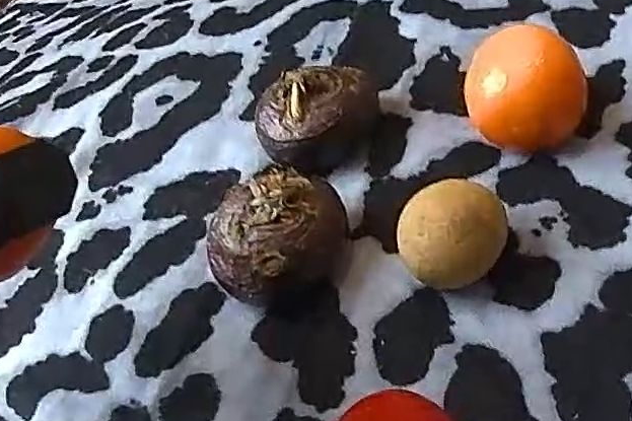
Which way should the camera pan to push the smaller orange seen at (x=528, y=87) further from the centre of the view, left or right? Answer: left
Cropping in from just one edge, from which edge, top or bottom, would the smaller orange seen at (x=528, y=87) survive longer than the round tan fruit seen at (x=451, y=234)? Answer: bottom
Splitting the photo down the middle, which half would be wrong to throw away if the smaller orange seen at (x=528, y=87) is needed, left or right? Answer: right
